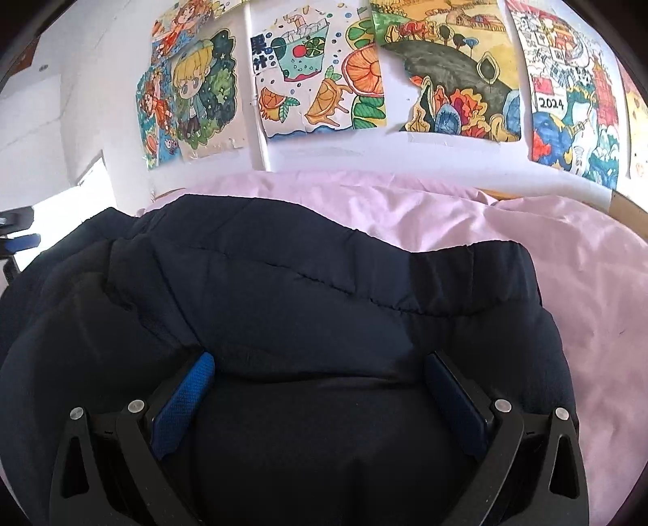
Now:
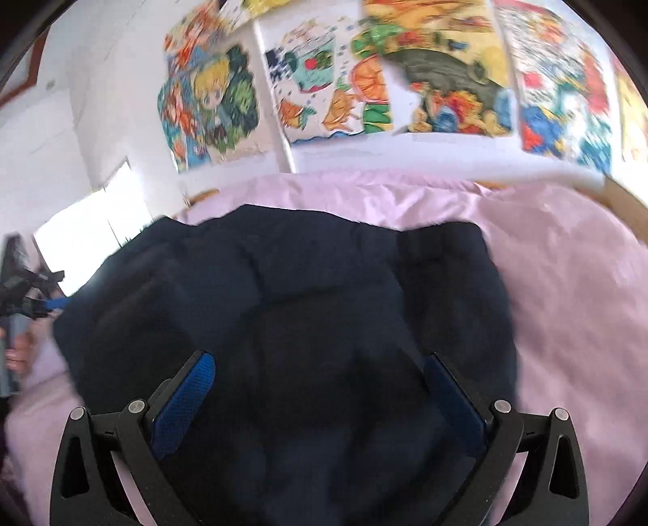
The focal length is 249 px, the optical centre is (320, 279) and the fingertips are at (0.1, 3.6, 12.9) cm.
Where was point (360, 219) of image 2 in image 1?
[349, 224]
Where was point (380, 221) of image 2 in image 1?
[370, 227]
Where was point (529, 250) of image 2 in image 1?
[555, 269]
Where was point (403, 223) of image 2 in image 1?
[399, 231]
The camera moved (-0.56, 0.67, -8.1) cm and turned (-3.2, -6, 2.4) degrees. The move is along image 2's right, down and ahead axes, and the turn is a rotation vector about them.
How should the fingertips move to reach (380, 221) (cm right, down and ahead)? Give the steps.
In image 1: (370, 227)
Lens distortion: too large to triangulate
Depth ~ 34.9 cm
Right of the camera ~ 8.8 cm
Down from the camera ~ -8.4 cm
Offset = (right, down, depth) - fingertips = (8.8, -8.4, 34.9) - (0.1, 3.6, 12.9) = (8.7, -12.0, 22.0) cm
Between the fingers? no
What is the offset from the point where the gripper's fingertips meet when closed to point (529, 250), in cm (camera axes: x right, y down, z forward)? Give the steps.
In image 1: (555, 269)
Lens distortion: too large to triangulate
Depth ~ 20.7 cm
Right of the camera ~ 23.8 cm
Down from the camera ~ -3.3 cm
Offset = (right, down, depth) - fingertips = (23.8, -3.3, 20.7) - (0.1, 3.6, 12.9) = (23.7, -6.9, 7.8) cm
Between the fingers? no
